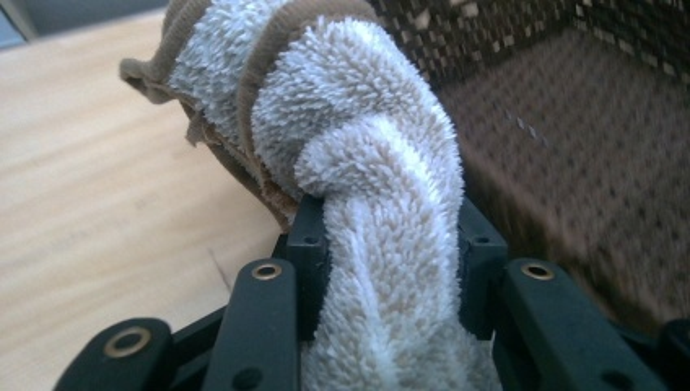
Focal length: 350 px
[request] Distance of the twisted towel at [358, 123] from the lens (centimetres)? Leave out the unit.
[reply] 8.3
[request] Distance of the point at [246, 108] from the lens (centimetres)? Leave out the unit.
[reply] 9.3
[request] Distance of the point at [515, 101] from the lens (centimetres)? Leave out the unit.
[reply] 28.2
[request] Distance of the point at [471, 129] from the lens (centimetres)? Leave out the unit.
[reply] 26.1
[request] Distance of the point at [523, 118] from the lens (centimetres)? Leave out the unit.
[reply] 27.1
